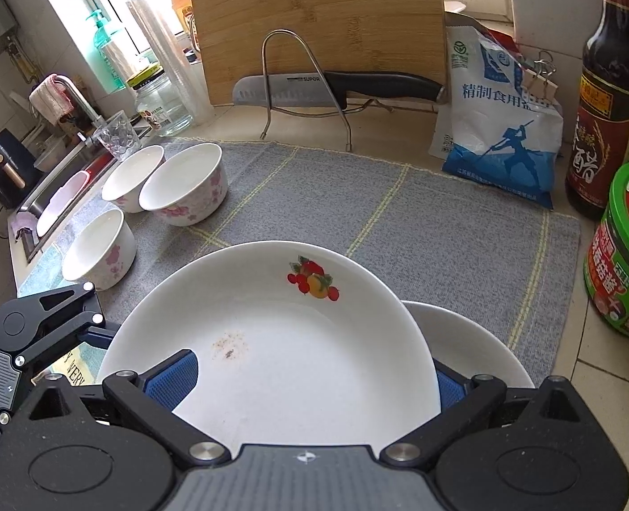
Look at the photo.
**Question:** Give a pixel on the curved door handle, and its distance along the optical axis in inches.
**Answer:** No curved door handle visible.

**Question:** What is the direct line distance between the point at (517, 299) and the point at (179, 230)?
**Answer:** 13.8 inches.

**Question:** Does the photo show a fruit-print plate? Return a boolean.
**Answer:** True

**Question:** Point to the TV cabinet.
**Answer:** Not in view.

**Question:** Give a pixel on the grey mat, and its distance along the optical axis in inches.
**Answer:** (429, 221), 10.6 inches

